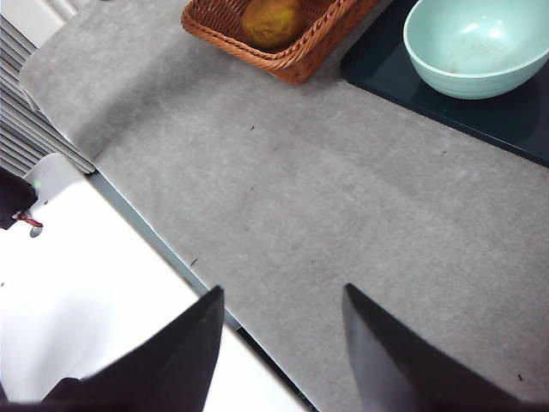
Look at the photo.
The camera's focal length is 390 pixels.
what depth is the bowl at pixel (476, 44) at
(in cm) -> 36.7 cm
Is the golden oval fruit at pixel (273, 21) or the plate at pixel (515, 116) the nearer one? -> the plate
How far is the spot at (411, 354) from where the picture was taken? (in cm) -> 8.0 cm
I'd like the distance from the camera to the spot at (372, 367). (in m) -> 0.093 m
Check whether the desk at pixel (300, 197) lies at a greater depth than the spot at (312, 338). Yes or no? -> yes
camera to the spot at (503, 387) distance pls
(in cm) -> 25.2 cm
